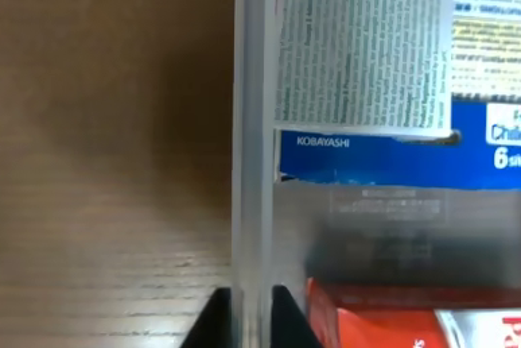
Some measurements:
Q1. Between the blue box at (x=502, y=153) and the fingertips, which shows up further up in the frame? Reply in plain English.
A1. In the frame, the blue box at (x=502, y=153) appears further up.

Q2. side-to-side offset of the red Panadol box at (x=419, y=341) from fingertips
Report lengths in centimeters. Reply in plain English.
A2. The lateral move that lines the hand up with the red Panadol box at (x=419, y=341) is 5.3 cm to the right.

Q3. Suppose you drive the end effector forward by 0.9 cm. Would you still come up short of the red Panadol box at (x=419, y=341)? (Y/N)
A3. Y

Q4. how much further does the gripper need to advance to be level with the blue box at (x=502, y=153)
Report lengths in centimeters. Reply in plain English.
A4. Only counting the approach direction, the blue box at (x=502, y=153) is forward of the fingertip plane by 5.8 cm.

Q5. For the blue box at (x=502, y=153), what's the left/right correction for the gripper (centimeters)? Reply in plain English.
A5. Taken left-right from the claw, the blue box at (x=502, y=153) is located 8.7 cm to the right.

